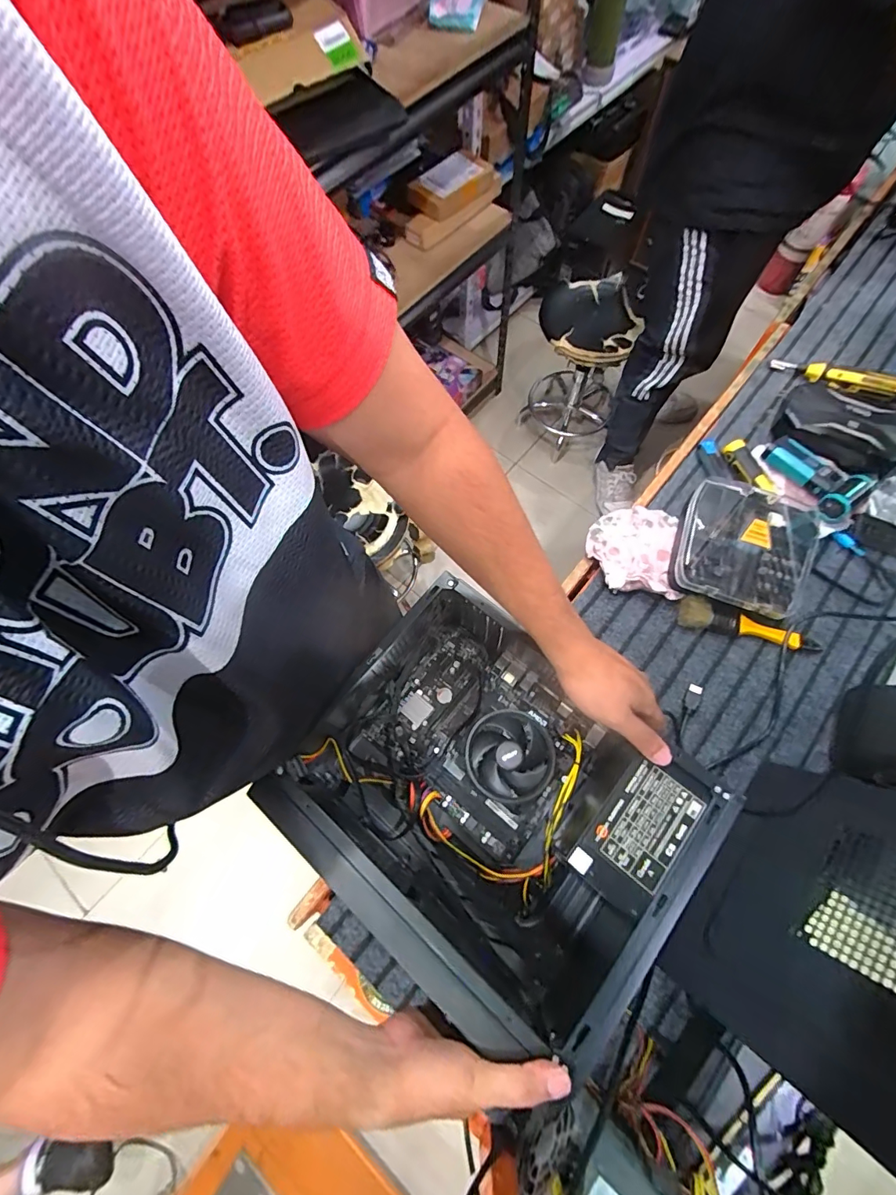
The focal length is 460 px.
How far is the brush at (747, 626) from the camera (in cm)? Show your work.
Edge pixels: (677, 613), (817, 643)
Physical size parallel to the image plane ≈ 19.2 cm
Size in pixels = √((817 − 677)² + (643 − 613)²) = 143 px
Distance from the camera = focal length × physical size / size in pixels = 460 × 19.2 / 143 = 61.8 cm
